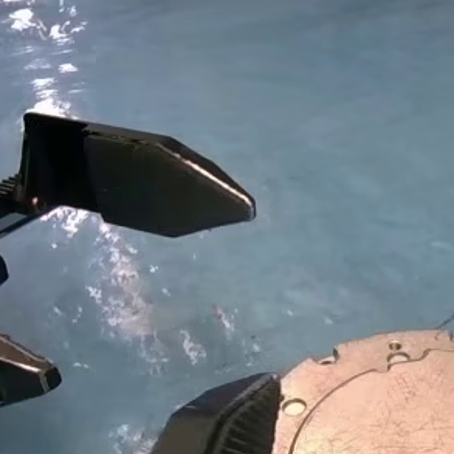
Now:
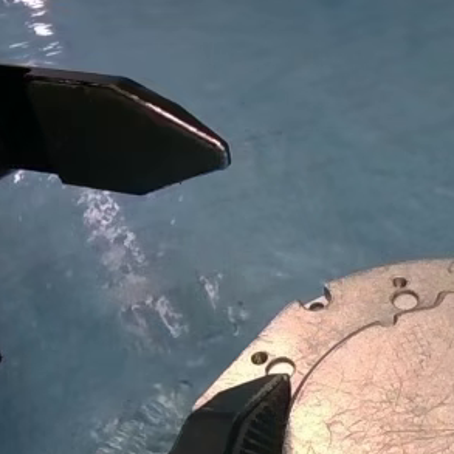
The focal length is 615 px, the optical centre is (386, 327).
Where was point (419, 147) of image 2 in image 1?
[420, 202]
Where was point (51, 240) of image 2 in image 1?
[82, 268]
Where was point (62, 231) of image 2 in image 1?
[92, 260]
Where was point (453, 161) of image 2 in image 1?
[451, 217]
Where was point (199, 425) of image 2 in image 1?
on the gripper
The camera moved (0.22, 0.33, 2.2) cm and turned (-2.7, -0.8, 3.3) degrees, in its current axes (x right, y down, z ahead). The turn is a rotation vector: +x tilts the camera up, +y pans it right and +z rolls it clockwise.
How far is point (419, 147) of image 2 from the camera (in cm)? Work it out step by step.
Match in image 1: (420, 202)
Lens distortion: small
Without the rotation = (420, 202) rotated by (2.7, 0.8, -3.3) degrees = (421, 169)
Disparity in y = 169 - 147 = 22 px
Pixels from centre = 169 - 327 = -158 px
Depth = (focal length * move down - pixels from centre * move ahead) / disparity = (615 * 0.33 - (-158) * 2.2) / 22 = (202.95 - (-347.6)) / 22 = 550.55 / 22 = 25.0 cm
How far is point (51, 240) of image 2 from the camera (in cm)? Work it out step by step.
Match in image 1: (82, 268)
Lens distortion: small
Without the rotation = (82, 268) rotated by (2.7, 0.8, -3.3) degrees = (87, 256)
Disparity in x = 87 - 51 = 36 px
Pixels from centre = 87 - 386 = -299 px
Depth = (focal length * move right - pixels from centre * move ahead) / disparity = (615 * 0.22 - (-299) * 2.2) / 36 = (135.3 - (-657.8)) / 36 = 793.1 / 36 = 22.0 cm
